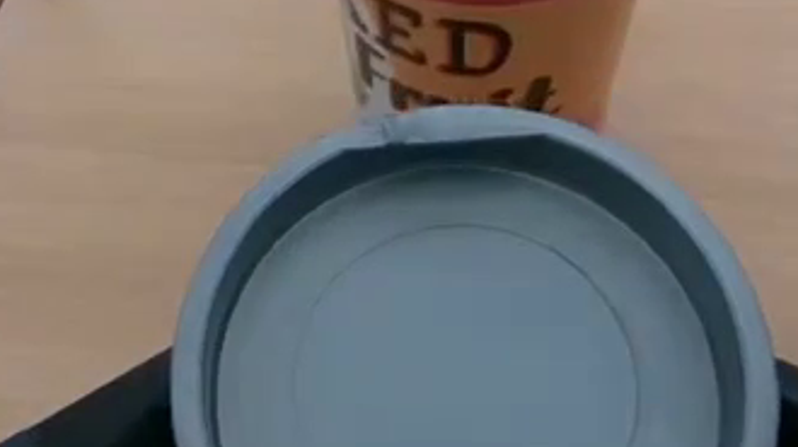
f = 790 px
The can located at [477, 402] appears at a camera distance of 85 mm.
